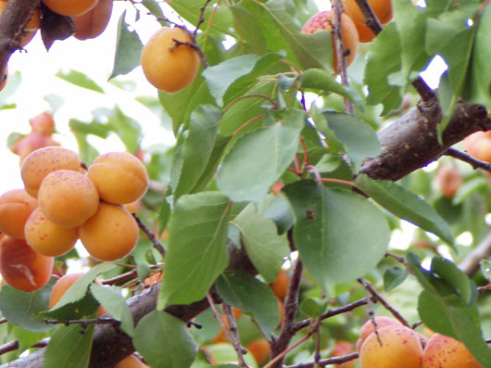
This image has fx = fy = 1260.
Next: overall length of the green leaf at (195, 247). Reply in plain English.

It's 67 mm long.

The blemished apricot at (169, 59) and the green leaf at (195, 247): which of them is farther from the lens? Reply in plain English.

the blemished apricot

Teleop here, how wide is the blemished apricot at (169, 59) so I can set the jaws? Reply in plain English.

Looks like 40 mm.

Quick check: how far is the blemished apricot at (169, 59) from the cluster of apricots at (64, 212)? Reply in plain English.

It comes to 132 mm.

